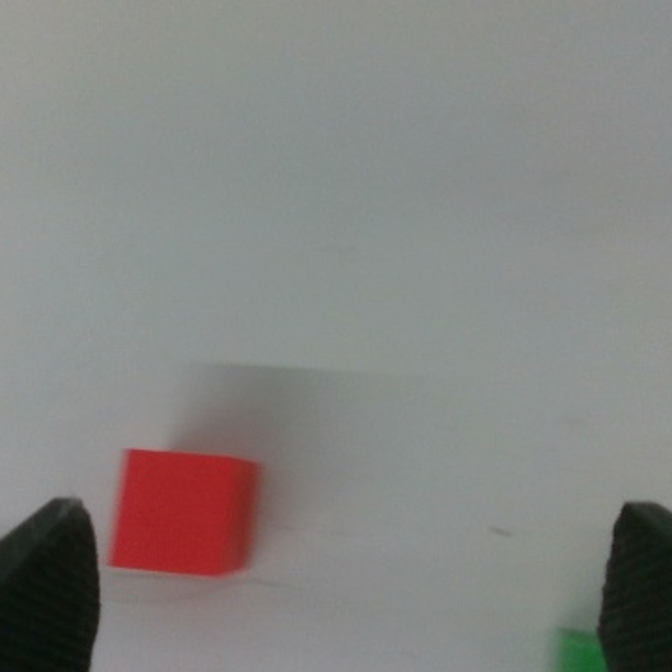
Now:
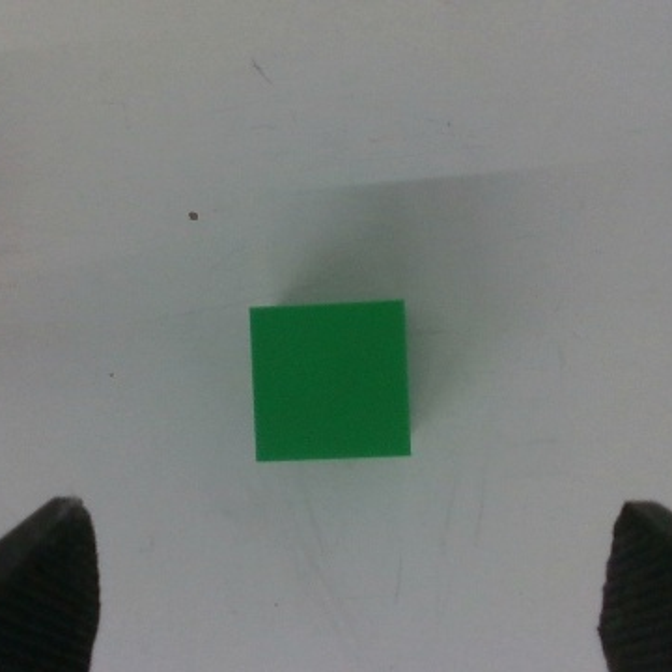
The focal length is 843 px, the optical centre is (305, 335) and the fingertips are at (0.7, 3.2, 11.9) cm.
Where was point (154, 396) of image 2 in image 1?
out of view
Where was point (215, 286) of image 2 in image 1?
[514, 594]
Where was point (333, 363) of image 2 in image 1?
out of view
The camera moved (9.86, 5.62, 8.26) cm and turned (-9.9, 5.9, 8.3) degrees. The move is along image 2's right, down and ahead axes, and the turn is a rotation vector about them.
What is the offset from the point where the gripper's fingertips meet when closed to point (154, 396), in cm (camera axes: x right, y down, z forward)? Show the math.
Same point in image 1: out of view, so can't triangulate
Depth by eye ≈ 32.3 cm
Right of the camera = (x − centre x) × depth / focal length = (154 − 305) × 32.3 / 843 = -5.8 cm
Down from the camera = (y − centre y) × depth / focal length = (396 − 335) × 32.3 / 843 = 2.3 cm
From the fingertips = (right, down, depth) − fingertips = (-5.8, 2.3, 32.3) − (0.7, 3.2, 11.9) = (-6.5, -0.9, 20.4) cm
Between the fingers? no
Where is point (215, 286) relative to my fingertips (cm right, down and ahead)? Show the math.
Same point in image 1: (514, 594)
Lens distortion: small
Corrected for the turn = (514, 594) rotated by (9.9, -5.9, -8.3) degrees = (441, 413)
Shift in x = 441 − 215 = 226 px
Pixels from centre = 441 − 305 = 136 px
Depth = (focal length × move right − pixels from centre × move ahead) / shift = (843 × 9.86 − 136 × 8.26) / 226 = (8311.98 − 1123.36) / 226 = 7188.62 / 226 = 31.8 cm
Right of the camera = (x − centre x) × depth / focal length = (215 − 305) × 31.8 / 843 = -3.4 cm
Down from the camera = (y − centre y) × depth / focal length = (286 − 335) × 31.8 / 843 = -1.8 cm
From the fingertips = (right, down, depth) − fingertips = (-3.4, -1.8, 31.8) − (0.7, 3.2, 11.9) = (-4.1, -5.0, 19.9) cm
Between the fingers? no
